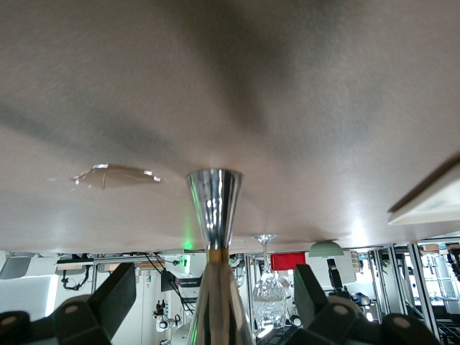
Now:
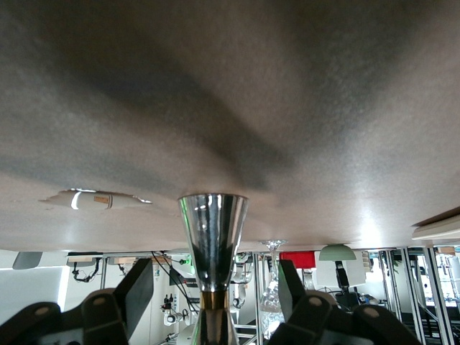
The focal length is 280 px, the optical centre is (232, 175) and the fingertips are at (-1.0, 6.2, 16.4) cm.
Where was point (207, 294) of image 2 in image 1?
[212, 251]
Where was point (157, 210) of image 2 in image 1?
[165, 190]
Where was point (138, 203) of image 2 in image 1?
[148, 181]
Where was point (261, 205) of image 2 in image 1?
[255, 184]
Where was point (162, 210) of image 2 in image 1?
[169, 189]
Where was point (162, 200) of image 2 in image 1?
[171, 177]
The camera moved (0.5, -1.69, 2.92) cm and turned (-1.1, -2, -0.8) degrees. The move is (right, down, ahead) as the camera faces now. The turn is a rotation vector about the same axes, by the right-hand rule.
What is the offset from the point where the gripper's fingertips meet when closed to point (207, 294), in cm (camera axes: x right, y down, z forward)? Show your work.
Match in image 1: (212, 251)
Lens distortion: small
With the camera's turn undone = (212, 251) rotated by (1.1, 2, 0.8) degrees = (221, 245)
Parallax in y = 245 - 294 = -49 px
Pixels from centre = 245 - 175 = 70 px
Depth = (focal length * move down - pixels from centre * move ahead) / parallax = (280 * (-1.69) - 70 * 2.92) / (-49) = (-473.2 - 204.4) / (-49) = -677.6 / (-49) = 13.8 cm
Right of the camera = (x - centre x) * depth / focal length = (207 - 232) * 13.8 / 280 = -1.2 cm
Down from the camera = (y - centre y) * depth / focal length = (294 - 175) * 13.8 / 280 = 5.9 cm
Offset = (right, down, depth) - fingertips = (-1.2, 5.9, 13.8) - (-1.0, 6.2, 16.4) = (-0.2, -0.3, -2.6) cm
Would the fingertips close on that exact spot? maybe
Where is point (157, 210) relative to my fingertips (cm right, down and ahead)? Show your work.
Match in image 1: (165, 190)
Lens distortion: small
With the camera's turn undone = (165, 190) rotated by (1.1, 2, 0.8) degrees = (175, 184)
Parallax in y = 184 - 210 = -26 px
Pixels from centre = 184 - 175 = 9 px
Depth = (focal length * move down - pixels from centre * move ahead) / parallax = (280 * (-1.69) - 9 * 2.92) / (-26) = (-473.2 - 26.28) / (-26) = -499.48 / (-26) = 19.2 cm
Right of the camera = (x - centre x) * depth / focal length = (157 - 232) * 19.2 / 280 = -5.1 cm
Down from the camera = (y - centre y) * depth / focal length = (210 - 175) * 19.2 / 280 = 2.4 cm
Offset = (right, down, depth) - fingertips = (-5.1, 2.4, 19.2) - (-1.0, 6.2, 16.4) = (-4.1, -3.8, 2.8) cm
Would the fingertips close on that exact spot? no
